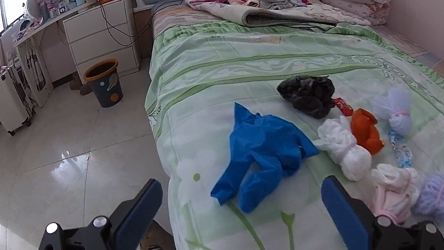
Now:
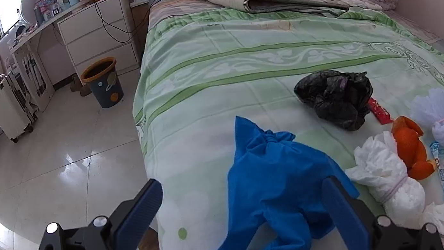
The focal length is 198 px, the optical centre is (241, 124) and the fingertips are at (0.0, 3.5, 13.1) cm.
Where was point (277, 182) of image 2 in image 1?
[260, 137]
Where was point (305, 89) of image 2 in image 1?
[284, 88]
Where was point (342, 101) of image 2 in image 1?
[310, 95]
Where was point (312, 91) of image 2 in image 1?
[290, 90]
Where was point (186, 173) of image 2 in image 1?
[198, 139]
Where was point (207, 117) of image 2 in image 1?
[213, 105]
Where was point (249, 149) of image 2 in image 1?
[243, 121]
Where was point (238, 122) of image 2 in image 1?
[236, 106]
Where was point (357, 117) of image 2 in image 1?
[322, 107]
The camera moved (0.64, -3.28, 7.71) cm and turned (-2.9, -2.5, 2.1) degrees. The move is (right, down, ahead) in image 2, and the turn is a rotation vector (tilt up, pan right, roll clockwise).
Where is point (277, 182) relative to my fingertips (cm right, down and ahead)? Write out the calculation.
In image 1: (260, 137)
Lens distortion: small
Corrected for the turn = (260, 137) rotated by (2.9, 2.5, -2.1) degrees = (269, 126)
Shift in y = 126 − 182 = -56 px
Pixels from centre = 126 − 124 = 2 px
Depth = (focal length × move down − pixels from centre × move ahead) ÷ shift = (198 × (-3.28) − 2 × 7.71) ÷ (-56) = (-649.44 − 15.42) ÷ (-56) = -664.86 ÷ (-56) = 11.9 cm
Right of the camera ≈ 2.3 cm
Down from the camera ≈ 3.6 cm
From the fingertips = (right, down, depth) − fingertips = (2.3, 3.6, 11.9) − (0.0, 3.5, 13.1) = (2.3, 0.1, -1.2) cm
Would closing now pinch that exact spot? maybe
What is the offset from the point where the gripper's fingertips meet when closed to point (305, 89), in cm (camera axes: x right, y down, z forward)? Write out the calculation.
In image 1: (284, 88)
Lens distortion: too large to triangulate
Estimated depth ≈ 19.1 cm
Right of the camera ≈ 6.5 cm
Down from the camera ≈ -3.6 cm
From the fingertips = (right, down, depth) − fingertips = (6.5, -3.6, 19.1) − (0.0, 3.5, 13.1) = (6.5, -7.1, 6.0) cm
Would closing now pinch that exact spot? no
